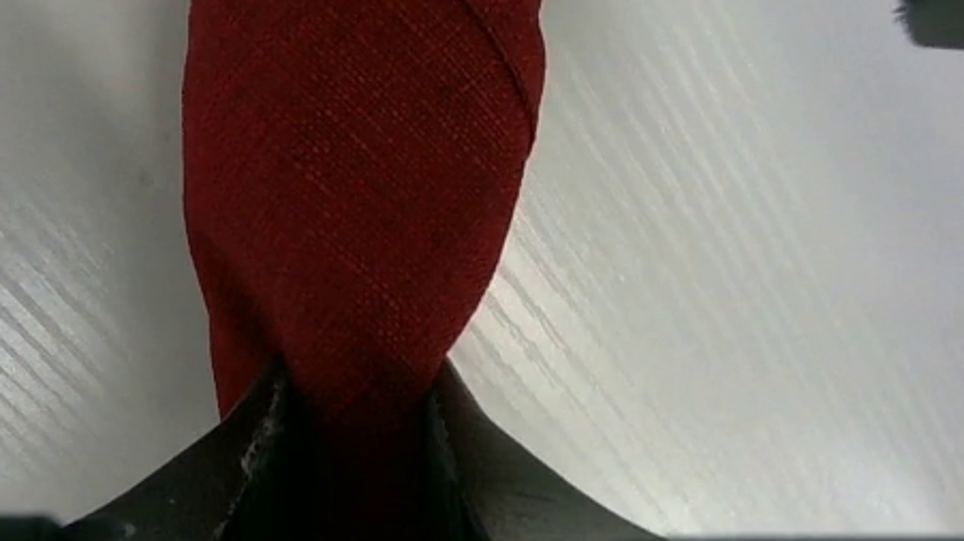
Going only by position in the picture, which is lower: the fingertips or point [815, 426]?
point [815, 426]
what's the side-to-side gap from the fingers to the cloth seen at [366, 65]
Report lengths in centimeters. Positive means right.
0.2
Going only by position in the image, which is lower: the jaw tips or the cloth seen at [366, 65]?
the jaw tips
